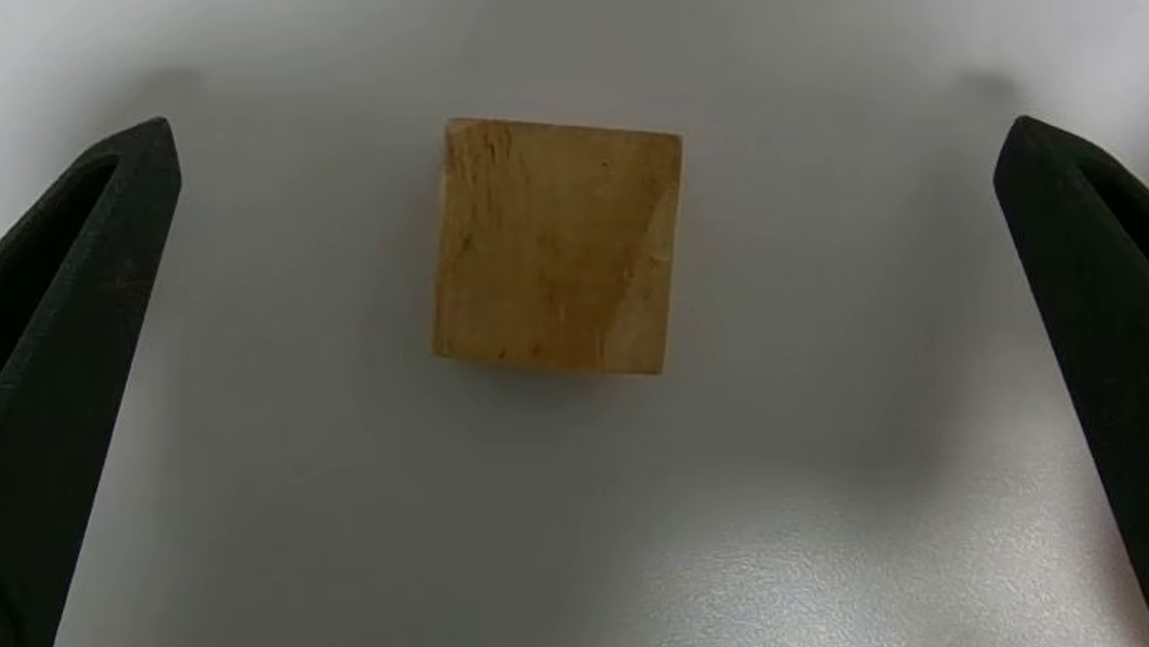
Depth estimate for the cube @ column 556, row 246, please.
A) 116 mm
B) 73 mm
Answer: A
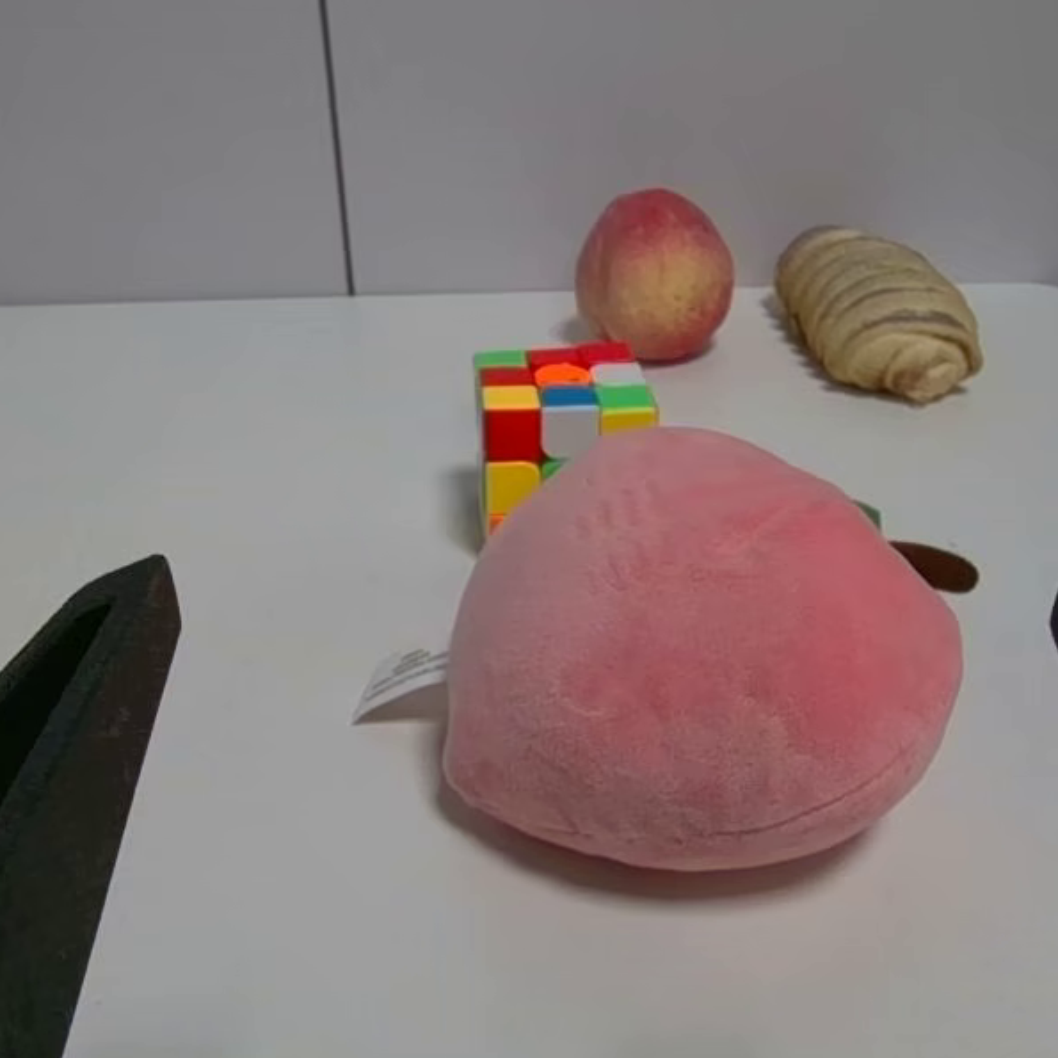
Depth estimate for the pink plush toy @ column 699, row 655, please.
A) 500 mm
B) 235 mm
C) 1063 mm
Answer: B
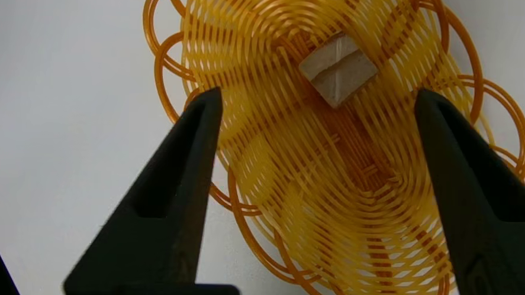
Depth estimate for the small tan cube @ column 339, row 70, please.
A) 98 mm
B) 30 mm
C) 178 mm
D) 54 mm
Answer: C
